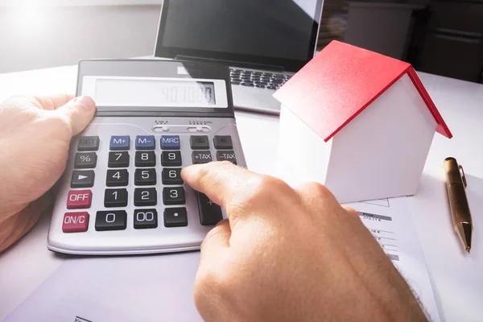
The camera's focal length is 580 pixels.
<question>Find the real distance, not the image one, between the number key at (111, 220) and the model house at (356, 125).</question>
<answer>Straight-line distance, the number key at (111, 220) to the model house at (356, 125): 216 mm.</answer>
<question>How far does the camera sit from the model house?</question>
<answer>The camera sees the model house at a depth of 491 mm.</answer>
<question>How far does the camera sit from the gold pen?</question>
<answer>The camera sees the gold pen at a depth of 518 mm.</answer>
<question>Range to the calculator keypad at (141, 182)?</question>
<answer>The range from the camera to the calculator keypad at (141, 182) is 480 mm.</answer>
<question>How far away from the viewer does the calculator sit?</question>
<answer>From the look of it, the calculator is 501 mm from the camera.</answer>
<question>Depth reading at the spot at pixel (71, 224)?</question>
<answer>The distance between the lens and the spot at pixel (71, 224) is 441 mm.</answer>
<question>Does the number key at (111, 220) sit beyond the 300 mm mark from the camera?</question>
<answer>yes</answer>
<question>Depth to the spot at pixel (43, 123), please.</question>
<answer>The distance between the lens and the spot at pixel (43, 123) is 488 mm.</answer>
